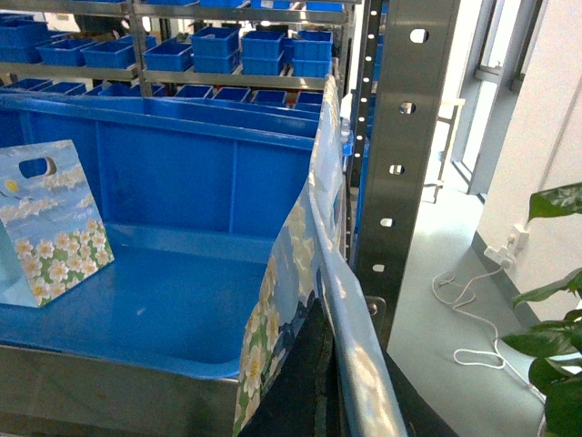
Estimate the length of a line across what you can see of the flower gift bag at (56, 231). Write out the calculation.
Physical span ≈ 16.6 cm
Edge pixels: (56, 142), (56, 297)
Span in pixels = 297 - 142 = 155 px
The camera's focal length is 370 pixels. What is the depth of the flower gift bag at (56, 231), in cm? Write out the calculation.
Depth = focal length × physical span / span in pixels = 370 × 16.6 / 155 = 39.6 cm
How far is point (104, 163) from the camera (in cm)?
49.5
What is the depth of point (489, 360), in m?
1.37
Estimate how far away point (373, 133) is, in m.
0.29
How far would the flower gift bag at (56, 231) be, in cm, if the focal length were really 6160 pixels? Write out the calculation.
Depth = focal length × physical span / span in pixels = 6160 × 16.6 / 155 = 659.7 cm
